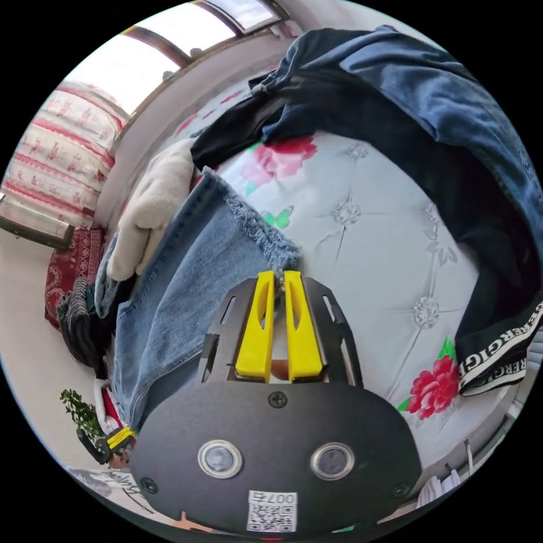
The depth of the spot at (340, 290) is 6.1in.
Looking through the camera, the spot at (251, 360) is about 2.5in away.
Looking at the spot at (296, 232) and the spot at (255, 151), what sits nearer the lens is the spot at (296, 232).
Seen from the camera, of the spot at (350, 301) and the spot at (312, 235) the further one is the spot at (312, 235).
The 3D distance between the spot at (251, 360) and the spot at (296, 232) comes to 6.3in.
